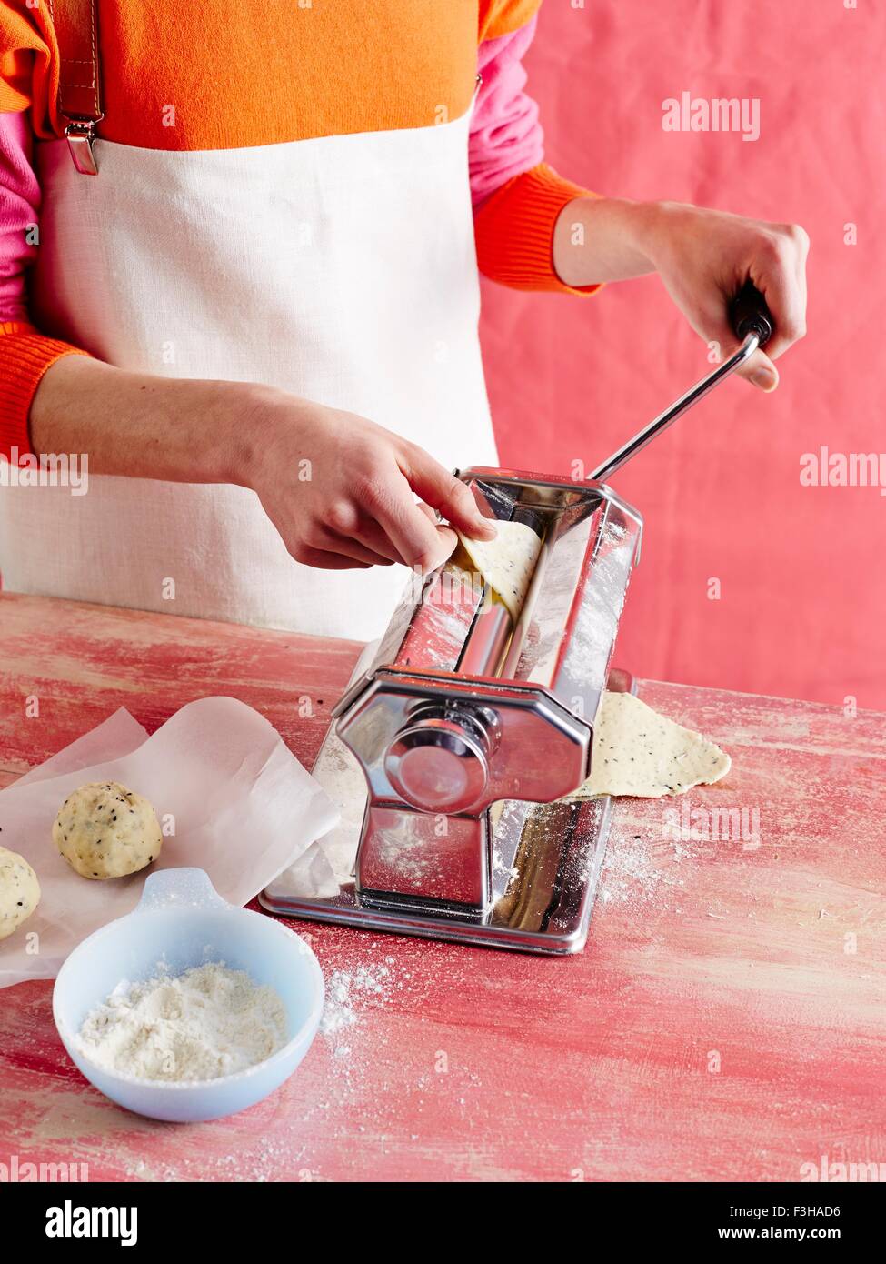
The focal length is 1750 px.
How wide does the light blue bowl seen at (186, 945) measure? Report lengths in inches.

4.8 in

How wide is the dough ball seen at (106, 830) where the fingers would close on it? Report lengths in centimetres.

5.4 cm

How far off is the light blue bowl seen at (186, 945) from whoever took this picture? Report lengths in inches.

32.9 in

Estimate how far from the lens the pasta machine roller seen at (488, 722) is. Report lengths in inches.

32.1 in

